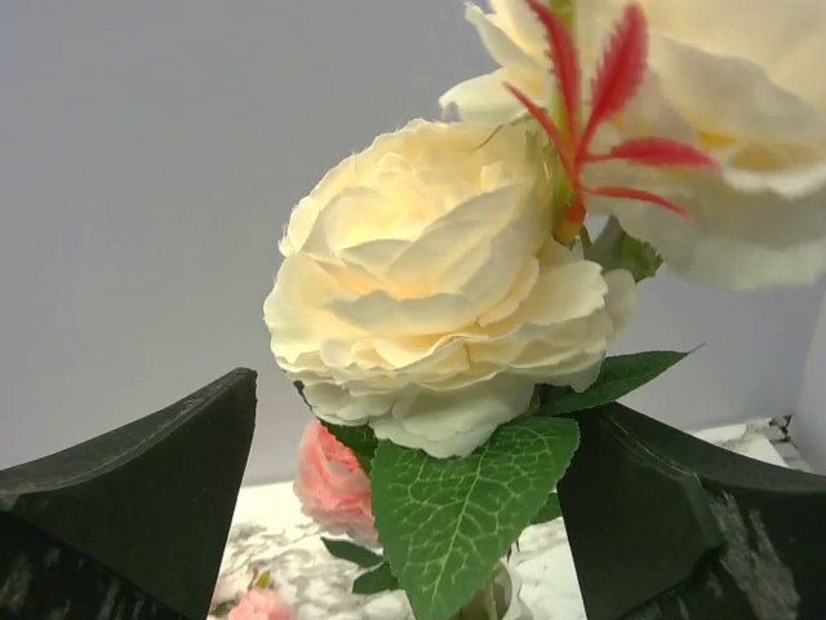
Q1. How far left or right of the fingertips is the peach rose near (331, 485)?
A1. 3 centimetres left

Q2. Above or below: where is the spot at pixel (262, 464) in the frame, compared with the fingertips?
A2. below

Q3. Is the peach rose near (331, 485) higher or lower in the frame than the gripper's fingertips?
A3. lower

